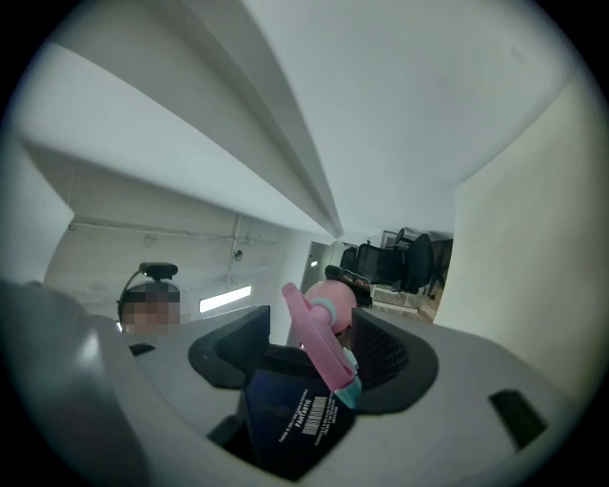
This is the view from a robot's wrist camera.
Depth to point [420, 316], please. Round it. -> 142 centimeters
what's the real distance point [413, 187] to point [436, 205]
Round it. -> 24 centimeters
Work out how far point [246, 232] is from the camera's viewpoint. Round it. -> 279 centimeters
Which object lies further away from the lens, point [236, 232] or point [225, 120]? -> Point [236, 232]
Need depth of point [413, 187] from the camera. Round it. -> 57 centimeters
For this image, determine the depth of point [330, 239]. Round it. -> 354 centimeters
